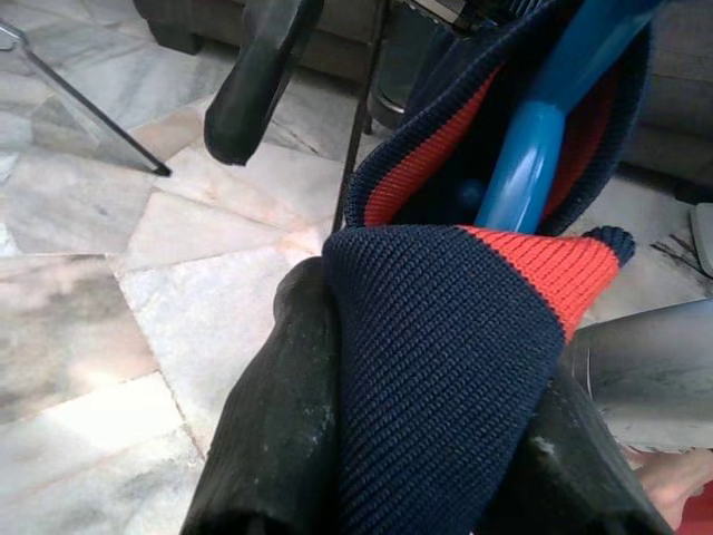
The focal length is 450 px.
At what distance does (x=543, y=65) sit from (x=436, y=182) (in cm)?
2.7

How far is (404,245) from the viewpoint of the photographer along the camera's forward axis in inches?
2.37

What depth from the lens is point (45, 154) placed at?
3.345 feet

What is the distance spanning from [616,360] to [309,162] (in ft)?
3.10

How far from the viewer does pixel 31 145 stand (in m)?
1.03

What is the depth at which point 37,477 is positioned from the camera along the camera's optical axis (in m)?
0.69

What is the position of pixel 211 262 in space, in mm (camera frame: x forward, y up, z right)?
(930, 10, -298)

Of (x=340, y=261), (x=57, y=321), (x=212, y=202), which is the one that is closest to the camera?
(x=340, y=261)

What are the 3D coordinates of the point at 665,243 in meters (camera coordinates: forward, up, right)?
(1.150, 0.061, 0.801)

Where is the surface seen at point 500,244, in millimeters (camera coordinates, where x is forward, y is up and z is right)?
(61, 3, 20)

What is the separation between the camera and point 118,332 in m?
0.83

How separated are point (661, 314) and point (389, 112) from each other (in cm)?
54.1

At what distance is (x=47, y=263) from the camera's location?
879mm

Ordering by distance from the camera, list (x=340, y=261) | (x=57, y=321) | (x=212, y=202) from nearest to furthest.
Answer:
(x=340, y=261), (x=57, y=321), (x=212, y=202)

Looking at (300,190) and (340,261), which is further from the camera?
(300,190)

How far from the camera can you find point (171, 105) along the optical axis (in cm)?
116.0

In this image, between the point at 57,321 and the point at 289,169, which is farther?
the point at 289,169

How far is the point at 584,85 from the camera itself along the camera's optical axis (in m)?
0.08

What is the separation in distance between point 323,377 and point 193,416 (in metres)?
0.80

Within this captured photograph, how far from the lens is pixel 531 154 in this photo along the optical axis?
0.08 metres

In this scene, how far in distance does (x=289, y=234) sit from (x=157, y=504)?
1.830ft

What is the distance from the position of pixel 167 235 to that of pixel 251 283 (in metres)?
0.21
